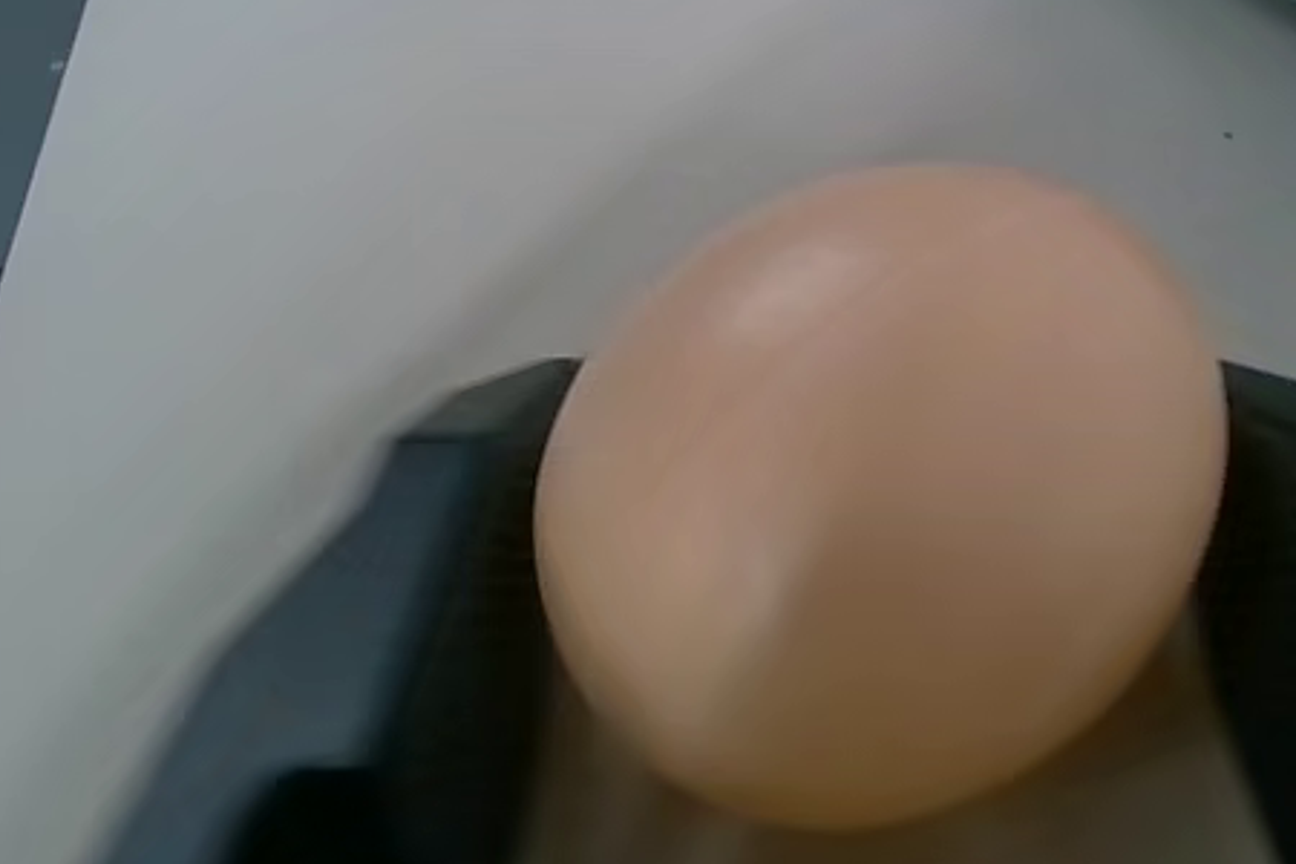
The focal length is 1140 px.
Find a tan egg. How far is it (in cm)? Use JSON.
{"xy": [876, 505], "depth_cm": 6.8}
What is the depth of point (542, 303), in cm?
11.4
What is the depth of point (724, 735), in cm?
6.7
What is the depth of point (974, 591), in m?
0.068
